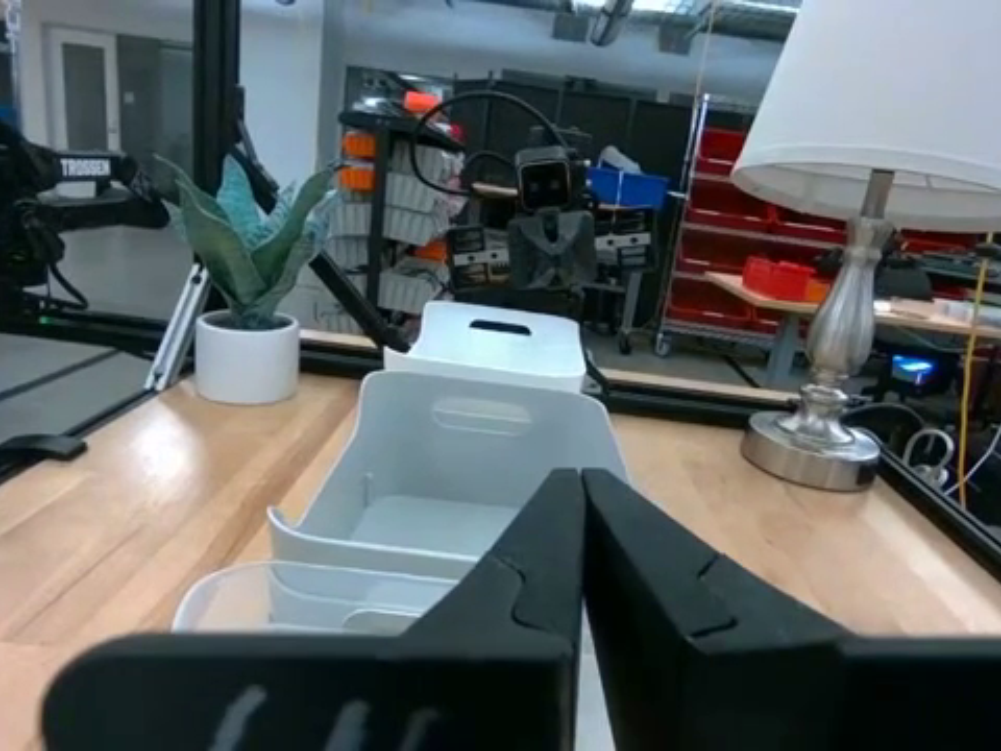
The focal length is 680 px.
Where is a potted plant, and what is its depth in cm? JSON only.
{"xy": [251, 247], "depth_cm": 60.0}
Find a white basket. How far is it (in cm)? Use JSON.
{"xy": [459, 445], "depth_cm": 40.9}
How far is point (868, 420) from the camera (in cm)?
72.1
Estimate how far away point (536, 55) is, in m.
4.438
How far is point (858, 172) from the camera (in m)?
0.573
